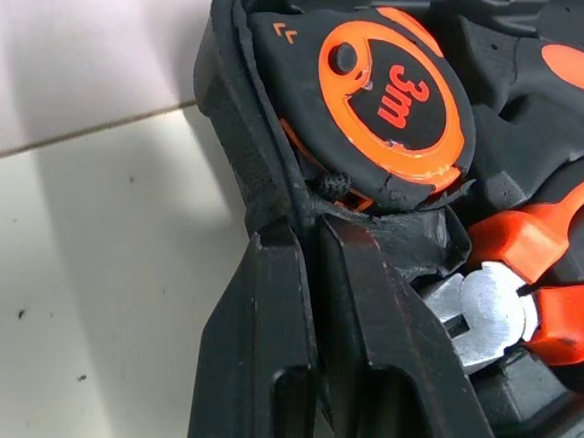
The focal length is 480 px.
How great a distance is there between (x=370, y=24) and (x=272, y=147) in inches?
1.89

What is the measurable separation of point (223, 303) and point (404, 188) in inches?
2.12

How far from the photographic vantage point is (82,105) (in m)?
0.115

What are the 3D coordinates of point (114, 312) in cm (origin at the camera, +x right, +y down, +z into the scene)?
(-3.9, 2.1, 10.4)

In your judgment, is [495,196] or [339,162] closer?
[339,162]

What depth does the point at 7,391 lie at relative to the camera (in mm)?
92

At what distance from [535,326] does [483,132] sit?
0.053 m

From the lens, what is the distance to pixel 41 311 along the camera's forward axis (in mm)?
98

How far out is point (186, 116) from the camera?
4.90 inches

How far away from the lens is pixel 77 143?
11.1 centimetres

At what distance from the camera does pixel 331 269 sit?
78 mm

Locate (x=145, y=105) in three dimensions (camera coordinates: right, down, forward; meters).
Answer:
(-0.038, -0.029, 0.121)

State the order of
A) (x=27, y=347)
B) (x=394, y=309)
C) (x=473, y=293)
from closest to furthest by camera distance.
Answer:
(x=394, y=309) → (x=27, y=347) → (x=473, y=293)

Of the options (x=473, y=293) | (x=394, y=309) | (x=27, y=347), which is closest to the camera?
(x=394, y=309)

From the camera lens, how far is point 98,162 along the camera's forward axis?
11.1cm

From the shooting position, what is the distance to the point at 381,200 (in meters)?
0.106

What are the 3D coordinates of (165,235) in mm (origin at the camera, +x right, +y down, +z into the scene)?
(-30, 4, 111)

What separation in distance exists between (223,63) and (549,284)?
100 mm

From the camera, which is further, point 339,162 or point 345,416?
point 339,162

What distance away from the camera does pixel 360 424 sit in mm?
67

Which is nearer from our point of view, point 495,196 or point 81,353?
point 81,353

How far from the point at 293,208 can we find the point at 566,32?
0.452 ft

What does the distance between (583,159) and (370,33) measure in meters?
0.080
